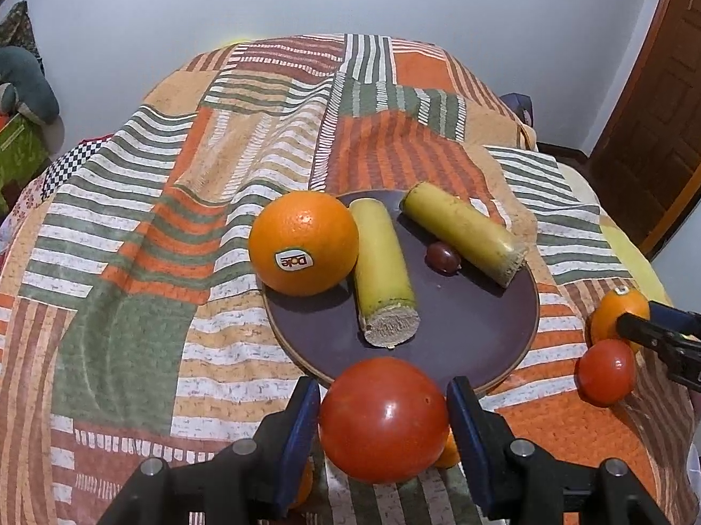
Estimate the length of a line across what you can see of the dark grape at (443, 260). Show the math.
Actual size: about 2.9 cm
Endpoints: (427, 247), (457, 272)
Size in pixels = sqrt((457 - 427)^2 + (272 - 247)^2) = 39 px
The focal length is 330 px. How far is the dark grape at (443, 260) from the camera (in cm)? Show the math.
Depth = focal length * actual size / size in pixels = 330 * 2.9 / 39 = 24.5 cm
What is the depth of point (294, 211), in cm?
16.8
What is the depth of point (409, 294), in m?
0.189
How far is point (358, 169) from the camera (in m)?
0.311
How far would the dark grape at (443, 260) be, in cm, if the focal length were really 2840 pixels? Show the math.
Depth = focal length * actual size / size in pixels = 2840 * 2.9 / 39 = 211.2 cm
